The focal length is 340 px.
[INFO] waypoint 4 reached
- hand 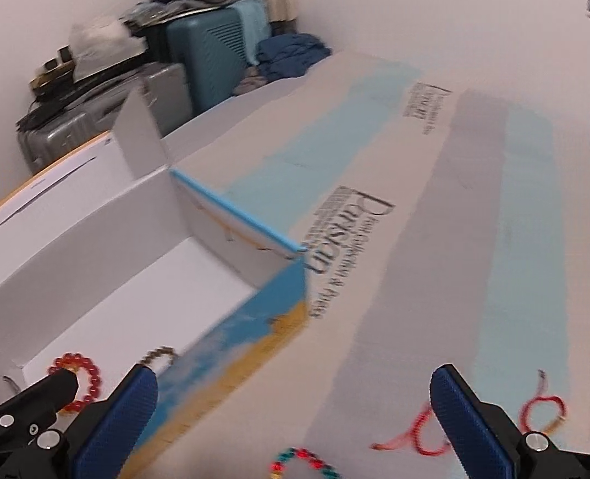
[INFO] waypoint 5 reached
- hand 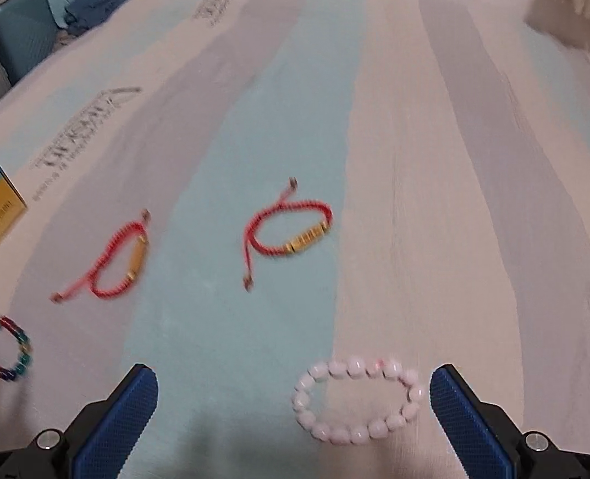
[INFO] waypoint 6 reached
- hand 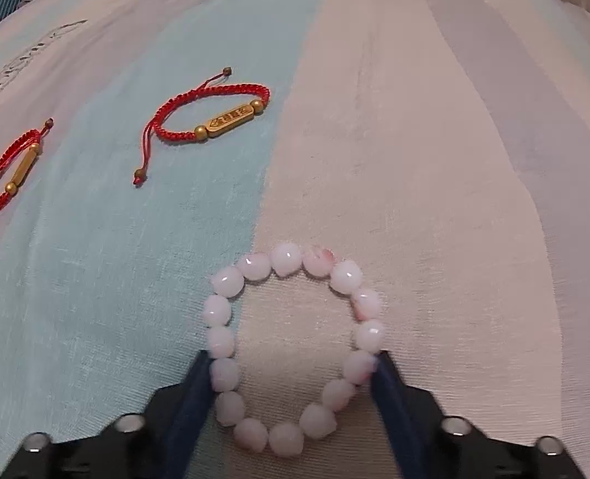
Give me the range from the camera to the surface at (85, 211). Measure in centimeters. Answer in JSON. {"answer_cm": 14.7}
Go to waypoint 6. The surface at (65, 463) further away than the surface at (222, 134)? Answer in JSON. {"answer": false}
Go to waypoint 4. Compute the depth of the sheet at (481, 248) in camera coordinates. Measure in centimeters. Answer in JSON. {"answer_cm": 47.2}
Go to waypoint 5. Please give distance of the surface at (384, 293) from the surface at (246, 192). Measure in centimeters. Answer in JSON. {"answer_cm": 15.1}
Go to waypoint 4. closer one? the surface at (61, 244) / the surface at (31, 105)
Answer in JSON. {"answer": "surface at (61, 244)"}
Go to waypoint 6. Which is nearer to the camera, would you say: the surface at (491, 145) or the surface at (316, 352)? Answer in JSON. {"answer": "surface at (316, 352)"}
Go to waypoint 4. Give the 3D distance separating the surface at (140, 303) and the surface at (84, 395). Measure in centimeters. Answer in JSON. {"answer_cm": 14.0}
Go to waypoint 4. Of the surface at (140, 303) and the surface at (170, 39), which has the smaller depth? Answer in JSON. {"answer": "surface at (140, 303)"}
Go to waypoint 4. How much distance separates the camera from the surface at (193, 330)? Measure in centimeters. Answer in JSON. {"answer_cm": 36.6}
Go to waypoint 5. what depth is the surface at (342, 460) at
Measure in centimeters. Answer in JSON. {"answer_cm": 17.0}
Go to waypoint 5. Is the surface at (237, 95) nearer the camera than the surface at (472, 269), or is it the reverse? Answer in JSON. {"answer": "surface at (472, 269)"}
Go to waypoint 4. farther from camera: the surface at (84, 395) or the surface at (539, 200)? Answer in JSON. {"answer": "surface at (539, 200)"}
